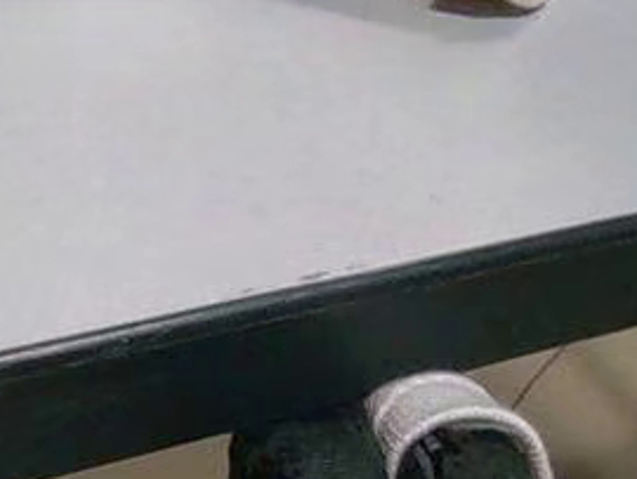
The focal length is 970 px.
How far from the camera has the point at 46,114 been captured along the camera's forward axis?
134 mm

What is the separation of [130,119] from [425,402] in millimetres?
63

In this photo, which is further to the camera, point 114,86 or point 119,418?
point 114,86

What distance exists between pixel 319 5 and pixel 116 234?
7.5 cm

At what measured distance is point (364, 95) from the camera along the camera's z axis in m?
0.14

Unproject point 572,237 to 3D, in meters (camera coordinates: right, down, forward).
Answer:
(0.030, 0.000, 0.113)

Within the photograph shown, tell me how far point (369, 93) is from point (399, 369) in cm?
4.9

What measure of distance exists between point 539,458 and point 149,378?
0.131 feet

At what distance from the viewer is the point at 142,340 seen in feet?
0.31

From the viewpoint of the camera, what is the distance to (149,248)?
4.15 inches

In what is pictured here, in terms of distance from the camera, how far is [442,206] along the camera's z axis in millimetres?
115

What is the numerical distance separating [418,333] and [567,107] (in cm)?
5.0

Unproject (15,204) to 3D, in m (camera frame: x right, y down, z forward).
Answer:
(-0.036, -0.004, 0.114)

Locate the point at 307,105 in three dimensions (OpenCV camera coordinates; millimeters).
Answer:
(-2, -19, 138)

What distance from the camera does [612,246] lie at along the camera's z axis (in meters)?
0.12

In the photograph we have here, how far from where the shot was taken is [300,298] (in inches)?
3.91

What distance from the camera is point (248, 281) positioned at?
100mm

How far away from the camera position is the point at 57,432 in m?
0.10

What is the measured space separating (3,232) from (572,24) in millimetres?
103

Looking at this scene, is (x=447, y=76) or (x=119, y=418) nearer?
(x=119, y=418)
